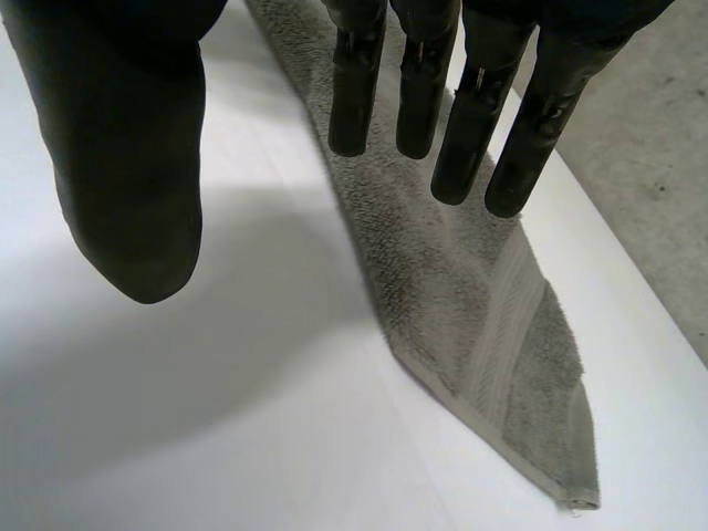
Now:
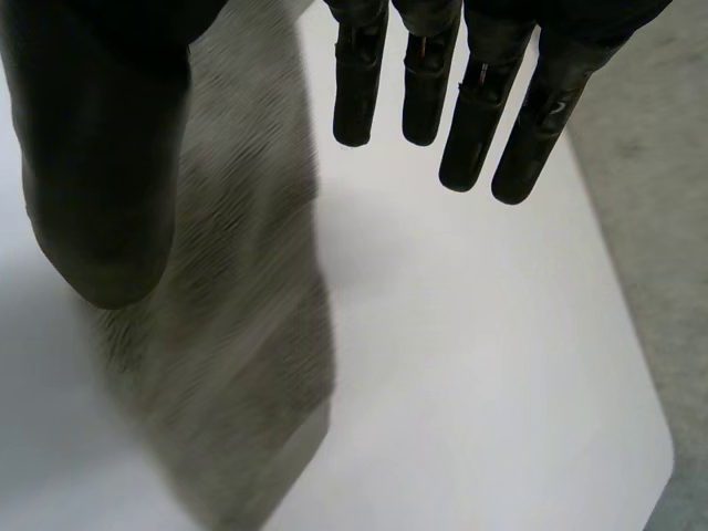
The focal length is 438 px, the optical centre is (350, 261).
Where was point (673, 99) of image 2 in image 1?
[689, 134]
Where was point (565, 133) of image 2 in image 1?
[580, 185]
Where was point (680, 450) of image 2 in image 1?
out of view
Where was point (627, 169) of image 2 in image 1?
[659, 212]
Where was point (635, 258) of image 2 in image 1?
[694, 303]
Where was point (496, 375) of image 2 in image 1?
[637, 497]
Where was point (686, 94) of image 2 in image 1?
[703, 128]
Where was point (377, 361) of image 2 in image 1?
out of view
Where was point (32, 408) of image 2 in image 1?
out of view
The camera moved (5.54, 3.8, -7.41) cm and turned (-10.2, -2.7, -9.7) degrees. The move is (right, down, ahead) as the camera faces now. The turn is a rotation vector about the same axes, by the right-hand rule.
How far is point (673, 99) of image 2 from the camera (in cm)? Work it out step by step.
Match in image 1: (689, 134)
Lens distortion: small
Corrected for the turn = (689, 134) rotated by (10.2, 2.7, 9.7) degrees = (771, 106)
Parallax in x = 771 - 673 = 98 px
Pixels from centre = 771 - 350 = 421 px
Depth = (focal length × move right - pixels from centre × move ahead) / parallax = (438 × 5.54 - 421 × (-7.41)) / 98 = (2426.52 - (-3119.61)) / 98 = 5546.13 / 98 = 56.6 cm
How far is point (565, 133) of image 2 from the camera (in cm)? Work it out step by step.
Match in image 1: (580, 185)
Lens distortion: small
Corrected for the turn = (580, 185) rotated by (10.2, 2.7, 9.7) degrees = (634, 144)
Parallax in x = 634 - 565 = 69 px
Pixels from centre = 634 - 350 = 284 px
Depth = (focal length × move right - pixels from centre × move ahead) / parallax = (438 × 5.54 - 284 × (-7.41)) / 69 = (2426.52 - (-2104.44)) / 69 = 4530.96 / 69 = 65.7 cm
